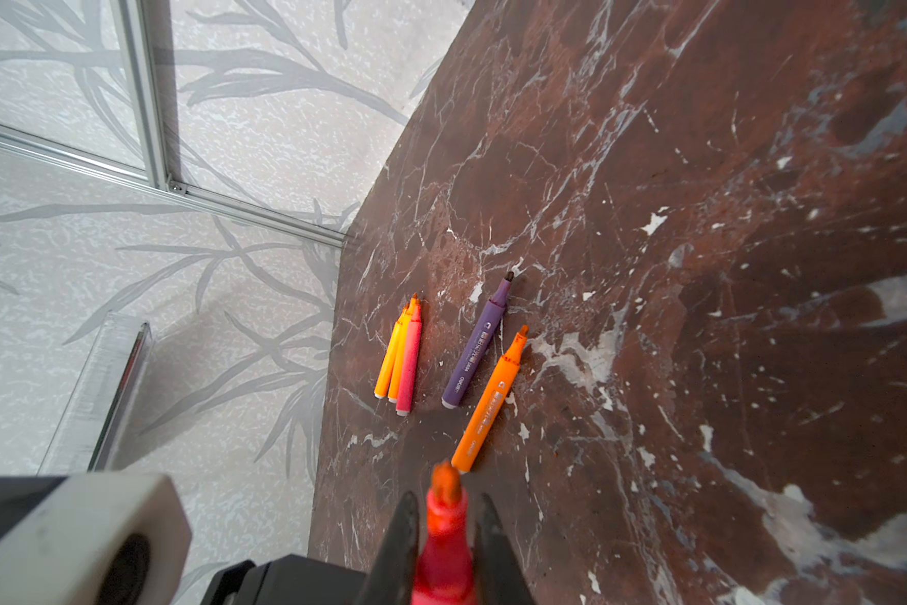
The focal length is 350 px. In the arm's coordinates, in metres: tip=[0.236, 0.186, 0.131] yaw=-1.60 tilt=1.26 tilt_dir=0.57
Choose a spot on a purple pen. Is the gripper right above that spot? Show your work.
Purple pen: pixel (475, 351)
Where the gripper would land: (436, 508)
Error right in the image ≈ -0.127 m (measured parallel to the ground, though from here the point appears right of the landing spot)
Error up in the image ≈ 0.097 m
Image right, in the arm's axes = (cos(yaw), sin(yaw)) = (cos(-1.60), sin(-1.60)) = (-0.029, -1.000)
Image up, in the arm's axes = (-sin(yaw), cos(yaw)) = (1.000, -0.029)
Move = error right × image right + error up × image up = -0.127 × (-0.029, -1.000) + 0.097 × (1.000, -0.029) = (0.101, 0.124) m
Target = tip + move = (0.236, 0.186) + (0.101, 0.124) = (0.337, 0.310) m
Length of the move = √(0.101² + 0.124²) = 0.160 m
Lined up (within 0.02 m)? 0.160 ≥ 0.02, so no
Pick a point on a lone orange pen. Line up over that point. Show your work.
Lone orange pen: pixel (488, 405)
Where the gripper would land: (436, 508)
Error right in the image ≈ -0.113 m (measured parallel to the ground, though from here the point appears right of the landing spot)
Error up in the image ≈ 0.054 m
Image right, in the arm's axes = (cos(yaw), sin(yaw)) = (cos(-1.60), sin(-1.60)) = (-0.029, -1.000)
Image up, in the arm's axes = (-sin(yaw), cos(yaw)) = (1.000, -0.029)
Move = error right × image right + error up × image up = -0.113 × (-0.029, -1.000) + 0.054 × (1.000, -0.029) = (0.057, 0.111) m
Target = tip + move = (0.236, 0.186) + (0.057, 0.111) = (0.293, 0.297) m
Length of the move = √(0.057² + 0.111²) = 0.125 m
Lined up before moving (within 0.02 m)? 0.125 ≥ 0.02, so no
